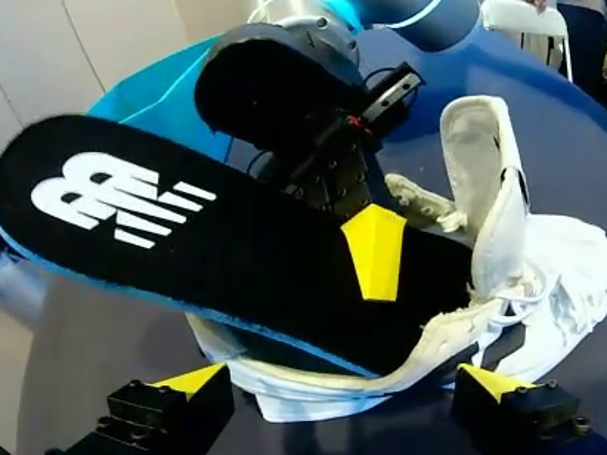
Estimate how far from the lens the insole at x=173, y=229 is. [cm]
8.8 centimeters.
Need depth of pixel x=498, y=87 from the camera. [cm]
40.6 centimeters.
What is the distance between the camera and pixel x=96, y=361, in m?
0.264 meters.
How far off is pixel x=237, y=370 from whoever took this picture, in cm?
14.6 centimeters.
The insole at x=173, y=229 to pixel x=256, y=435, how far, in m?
0.174 meters.
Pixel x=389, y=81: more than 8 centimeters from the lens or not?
Yes.
